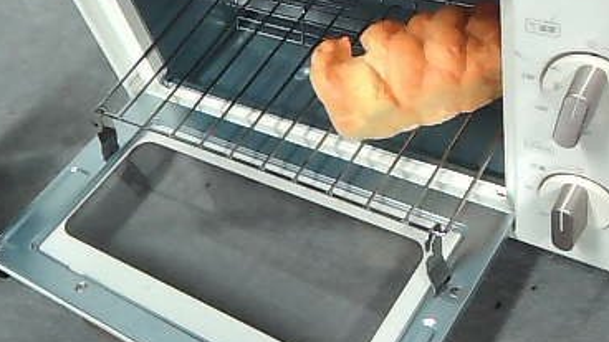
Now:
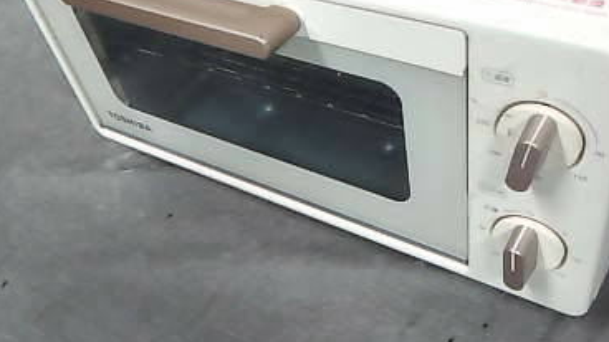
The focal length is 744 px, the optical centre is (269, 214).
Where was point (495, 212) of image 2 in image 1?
[543, 170]
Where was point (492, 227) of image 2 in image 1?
[539, 186]
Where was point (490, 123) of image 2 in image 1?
[536, 76]
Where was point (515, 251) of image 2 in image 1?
[564, 211]
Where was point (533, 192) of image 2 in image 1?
[582, 148]
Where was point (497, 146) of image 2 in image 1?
[543, 101]
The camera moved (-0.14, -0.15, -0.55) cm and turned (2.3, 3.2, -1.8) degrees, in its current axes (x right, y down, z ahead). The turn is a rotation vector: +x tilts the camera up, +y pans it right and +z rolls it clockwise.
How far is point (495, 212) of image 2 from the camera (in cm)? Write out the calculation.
Same point in image 1: (543, 170)
Lens distortion: small
With the camera's turn undone = (543, 170) rotated by (-2.3, -3.2, 1.8) degrees = (497, 208)
Disparity in y = 208 - 212 = -4 px, too small to triangulate
Depth by eye ≈ 36.5 cm
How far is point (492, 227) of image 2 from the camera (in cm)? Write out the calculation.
Same point in image 1: (539, 186)
Lens distortion: small
With the camera's turn undone = (539, 186) rotated by (-2.3, -3.2, 1.8) degrees = (493, 224)
Disparity in y = 224 - 227 = -3 px, too small to triangulate
Depth by eye ≈ 37.3 cm
